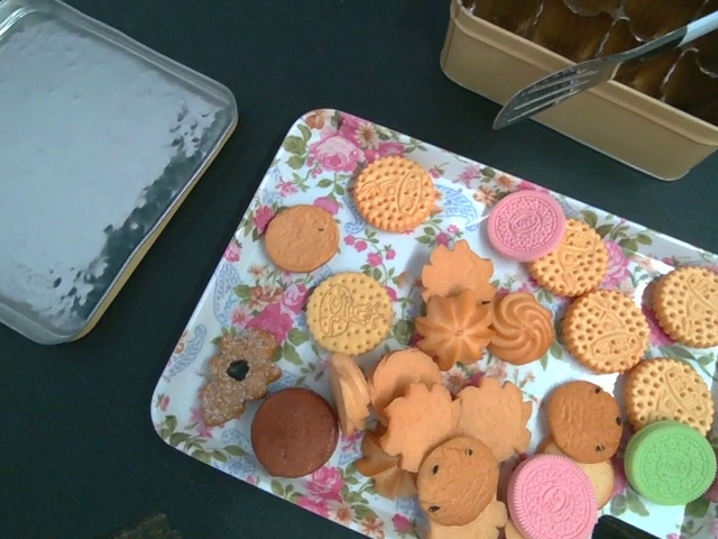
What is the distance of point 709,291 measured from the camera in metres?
0.270

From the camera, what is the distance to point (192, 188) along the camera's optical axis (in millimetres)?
300

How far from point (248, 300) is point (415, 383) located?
107 mm

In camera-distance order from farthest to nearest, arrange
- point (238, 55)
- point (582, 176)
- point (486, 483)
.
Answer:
1. point (238, 55)
2. point (582, 176)
3. point (486, 483)

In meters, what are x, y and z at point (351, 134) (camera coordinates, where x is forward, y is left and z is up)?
(0.306, 0.004, 0.084)

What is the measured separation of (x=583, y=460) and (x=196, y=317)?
219 millimetres

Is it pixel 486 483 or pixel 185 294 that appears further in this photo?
pixel 185 294

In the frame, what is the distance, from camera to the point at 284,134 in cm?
31.5

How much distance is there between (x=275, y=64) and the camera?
329 millimetres

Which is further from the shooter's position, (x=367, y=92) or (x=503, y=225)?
(x=367, y=92)

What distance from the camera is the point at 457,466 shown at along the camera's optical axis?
0.753 feet

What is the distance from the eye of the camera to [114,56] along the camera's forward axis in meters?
0.328

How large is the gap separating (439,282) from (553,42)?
0.576ft

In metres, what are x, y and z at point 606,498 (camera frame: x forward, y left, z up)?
(0.246, -0.129, -0.119)

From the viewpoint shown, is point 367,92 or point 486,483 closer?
point 486,483

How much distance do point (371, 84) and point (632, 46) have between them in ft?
0.528

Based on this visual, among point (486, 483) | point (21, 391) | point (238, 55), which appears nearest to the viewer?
point (486, 483)

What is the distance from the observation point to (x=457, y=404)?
243 millimetres

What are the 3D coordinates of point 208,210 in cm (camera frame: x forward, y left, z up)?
(30.2, 9.1, 3.6)

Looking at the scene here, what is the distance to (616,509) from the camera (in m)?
0.249

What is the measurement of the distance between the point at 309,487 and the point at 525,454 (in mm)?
116

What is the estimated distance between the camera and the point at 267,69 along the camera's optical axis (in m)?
0.328

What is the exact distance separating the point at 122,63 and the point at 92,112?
40 mm
